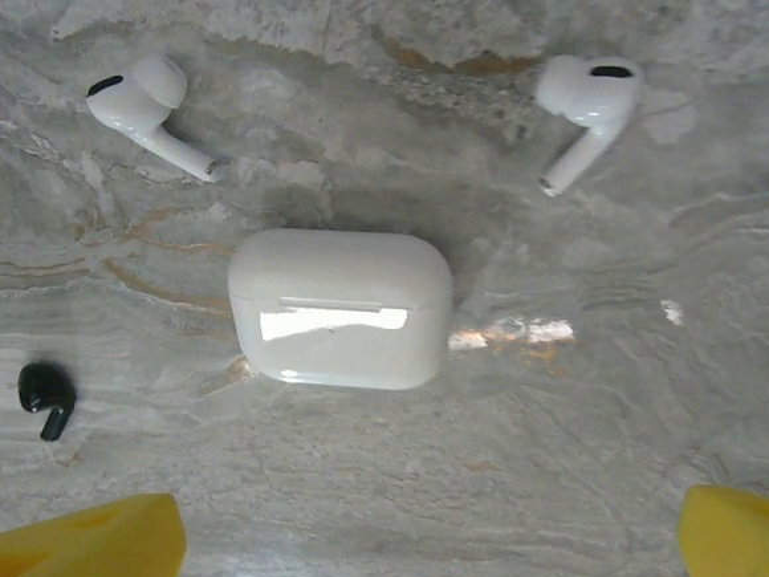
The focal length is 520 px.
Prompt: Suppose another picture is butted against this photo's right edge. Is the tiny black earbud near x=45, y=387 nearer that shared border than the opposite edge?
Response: no

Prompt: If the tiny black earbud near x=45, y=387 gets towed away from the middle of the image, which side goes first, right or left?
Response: left

